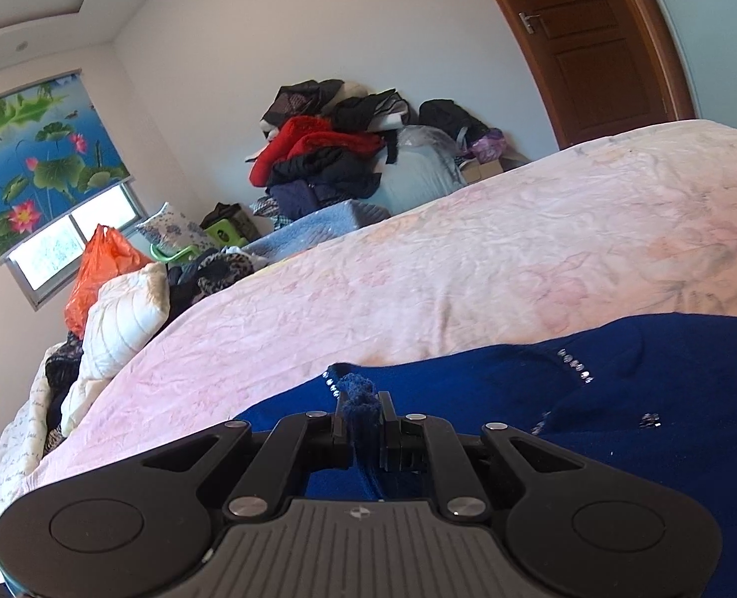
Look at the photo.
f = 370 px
From the camera's point of view, is the quilted white pillow at (124,321) or the orange plastic bag at (98,272) farther away?
a: the orange plastic bag b: the quilted white pillow
a
For this photo, is pixel (212,231) or the wooden door at (598,53) closer to the camera?
a: pixel (212,231) b: the wooden door at (598,53)
b
Of pixel (70,115) and pixel (161,119), which lies nearer to the camera?
a: pixel (161,119) b: pixel (70,115)
b
pixel (575,383) vs pixel (373,155), which is further away
a: pixel (373,155) b: pixel (575,383)
a
